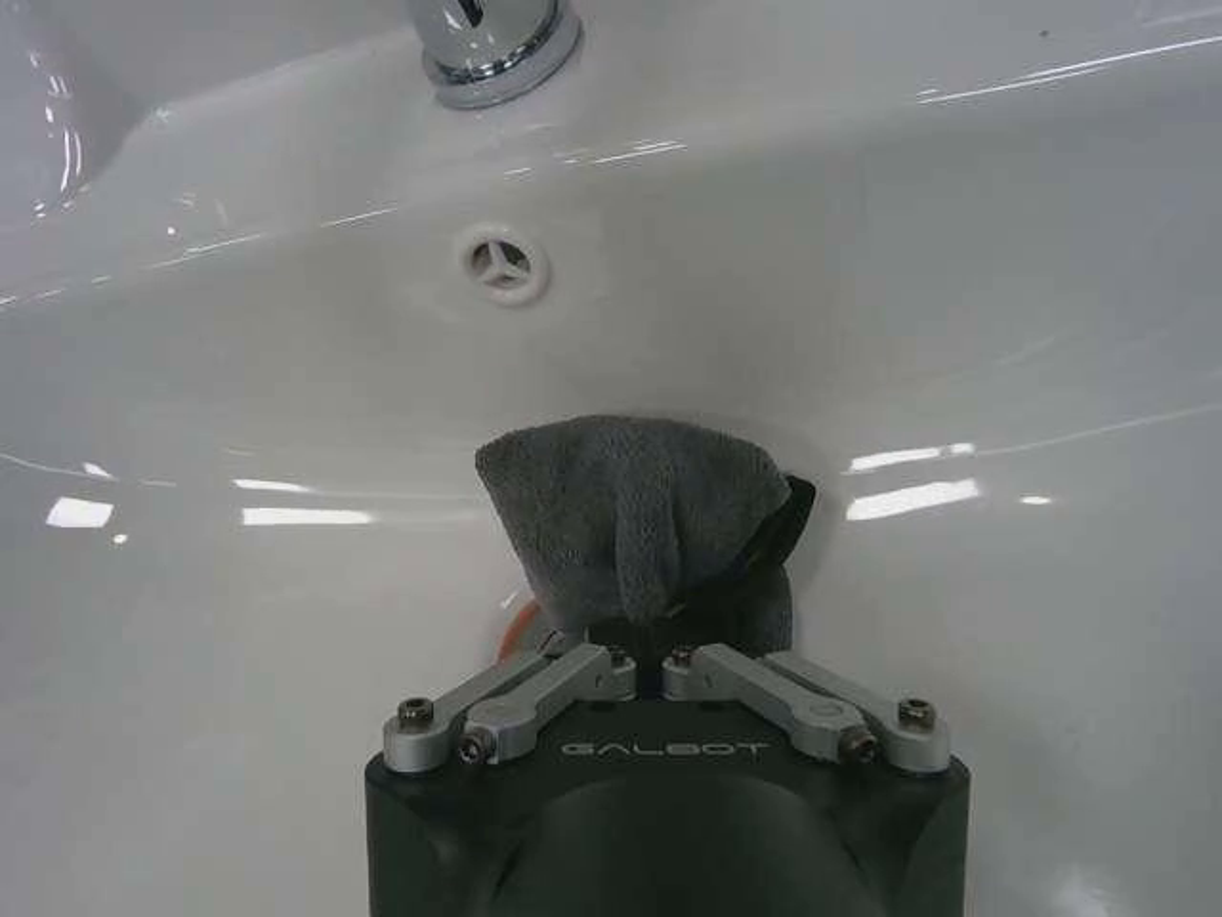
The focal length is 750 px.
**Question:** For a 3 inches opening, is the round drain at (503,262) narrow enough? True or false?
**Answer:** True

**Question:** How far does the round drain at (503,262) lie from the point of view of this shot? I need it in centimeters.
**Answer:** 23.0 centimeters

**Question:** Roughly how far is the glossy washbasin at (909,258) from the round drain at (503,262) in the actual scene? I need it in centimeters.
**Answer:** 11.7 centimeters

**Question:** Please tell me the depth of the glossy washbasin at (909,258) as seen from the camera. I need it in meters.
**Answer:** 0.202 meters

